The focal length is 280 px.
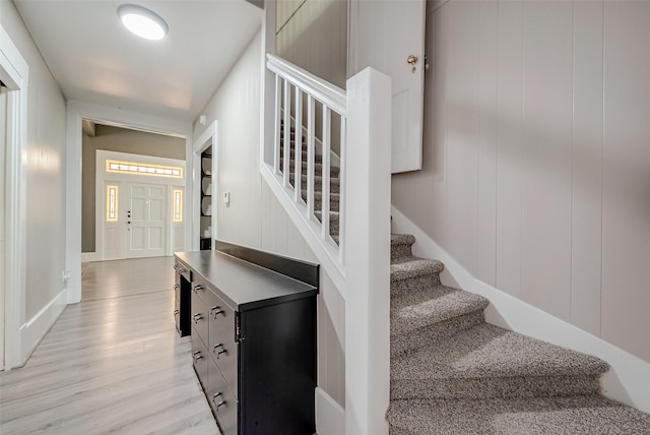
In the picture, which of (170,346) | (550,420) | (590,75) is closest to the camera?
(550,420)

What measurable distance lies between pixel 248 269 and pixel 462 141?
1678 millimetres

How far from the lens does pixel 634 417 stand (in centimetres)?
112

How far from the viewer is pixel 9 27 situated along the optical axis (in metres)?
1.83

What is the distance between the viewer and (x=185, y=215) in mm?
4273

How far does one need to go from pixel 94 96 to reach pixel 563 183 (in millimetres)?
4468

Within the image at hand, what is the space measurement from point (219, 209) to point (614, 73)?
3151 millimetres

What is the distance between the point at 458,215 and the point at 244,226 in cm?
170

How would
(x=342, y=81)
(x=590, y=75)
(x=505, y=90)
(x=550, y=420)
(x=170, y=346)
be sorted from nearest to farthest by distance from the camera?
1. (x=550, y=420)
2. (x=590, y=75)
3. (x=505, y=90)
4. (x=170, y=346)
5. (x=342, y=81)

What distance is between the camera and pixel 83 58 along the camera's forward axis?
253cm

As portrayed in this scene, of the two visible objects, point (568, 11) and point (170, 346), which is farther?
point (170, 346)

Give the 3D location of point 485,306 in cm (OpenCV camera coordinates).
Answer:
(95, 53, 167)

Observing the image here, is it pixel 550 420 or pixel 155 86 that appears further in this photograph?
pixel 155 86

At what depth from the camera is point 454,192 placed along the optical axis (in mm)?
1882

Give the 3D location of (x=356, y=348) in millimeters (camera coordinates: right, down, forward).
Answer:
(128, 522, 1132)

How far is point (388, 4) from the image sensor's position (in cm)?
213

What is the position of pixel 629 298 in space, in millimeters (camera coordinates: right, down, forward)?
(1344, 357, 1250)

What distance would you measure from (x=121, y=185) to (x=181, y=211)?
1.43m

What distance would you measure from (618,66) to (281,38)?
125 inches

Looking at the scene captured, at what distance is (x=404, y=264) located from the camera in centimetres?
175

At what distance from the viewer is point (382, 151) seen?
3.63 ft

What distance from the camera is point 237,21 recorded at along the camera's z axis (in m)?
2.11

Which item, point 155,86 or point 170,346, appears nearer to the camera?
point 170,346
